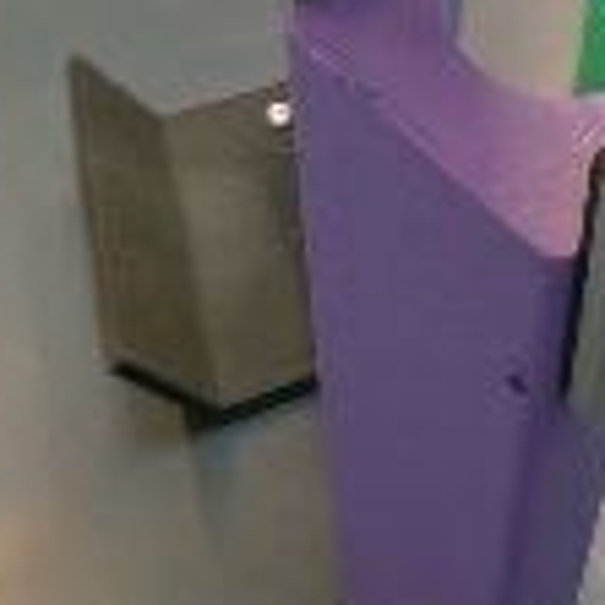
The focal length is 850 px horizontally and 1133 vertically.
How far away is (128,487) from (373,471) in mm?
115

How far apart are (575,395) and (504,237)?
0.085 feet

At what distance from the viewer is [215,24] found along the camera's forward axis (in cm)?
40.6

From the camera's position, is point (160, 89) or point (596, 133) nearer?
point (596, 133)

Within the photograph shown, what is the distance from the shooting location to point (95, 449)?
29.1 cm

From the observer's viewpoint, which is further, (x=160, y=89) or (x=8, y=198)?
(x=160, y=89)

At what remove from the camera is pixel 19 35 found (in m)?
0.414

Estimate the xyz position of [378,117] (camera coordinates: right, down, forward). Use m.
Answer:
(0.012, -0.022, 0.134)

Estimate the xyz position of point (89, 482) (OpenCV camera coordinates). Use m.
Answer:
(-0.067, 0.044, 0.284)

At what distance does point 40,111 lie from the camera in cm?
38.3

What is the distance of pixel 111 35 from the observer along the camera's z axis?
1.336 ft

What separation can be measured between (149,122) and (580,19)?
0.646 feet

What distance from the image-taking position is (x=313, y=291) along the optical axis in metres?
0.178

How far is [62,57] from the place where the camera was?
402 mm

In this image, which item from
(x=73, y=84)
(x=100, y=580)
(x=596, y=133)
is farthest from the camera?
(x=73, y=84)

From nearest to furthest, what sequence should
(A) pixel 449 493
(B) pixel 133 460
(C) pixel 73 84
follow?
(A) pixel 449 493 → (B) pixel 133 460 → (C) pixel 73 84

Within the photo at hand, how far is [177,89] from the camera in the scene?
1.259 ft

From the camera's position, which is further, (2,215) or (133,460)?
(2,215)

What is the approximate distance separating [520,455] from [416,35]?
0.181 ft

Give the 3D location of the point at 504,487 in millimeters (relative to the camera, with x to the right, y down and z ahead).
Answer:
(36, 25, 149)

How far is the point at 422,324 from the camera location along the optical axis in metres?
0.149

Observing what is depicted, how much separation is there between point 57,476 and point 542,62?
23.9 cm
